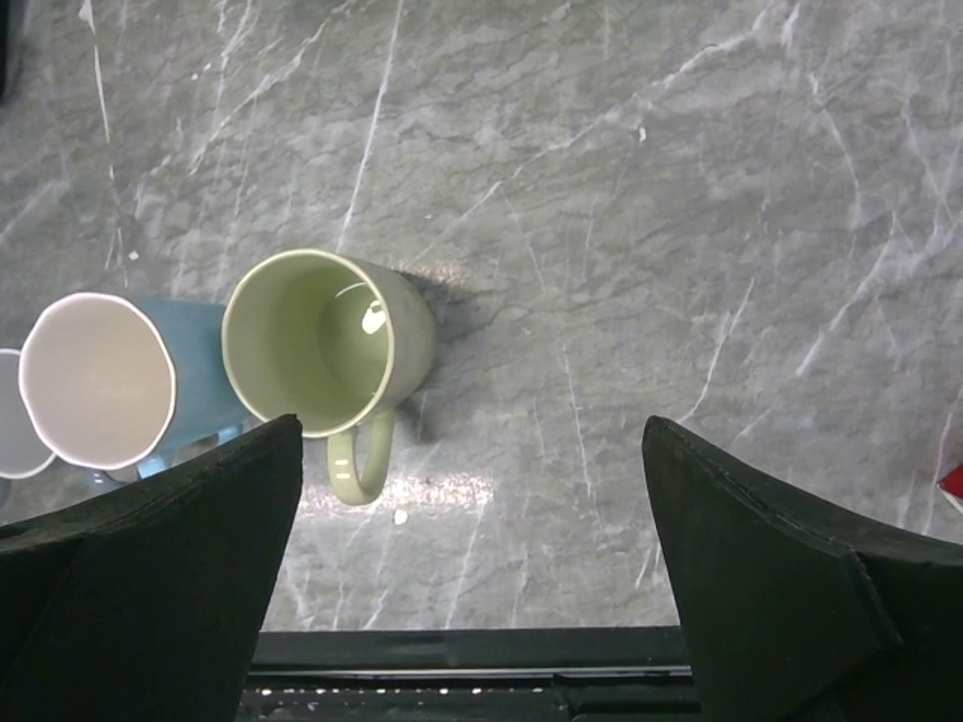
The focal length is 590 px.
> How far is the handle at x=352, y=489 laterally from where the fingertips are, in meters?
left: 0.06 m
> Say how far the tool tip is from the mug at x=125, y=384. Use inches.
~9 in
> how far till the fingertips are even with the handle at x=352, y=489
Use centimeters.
~5 cm
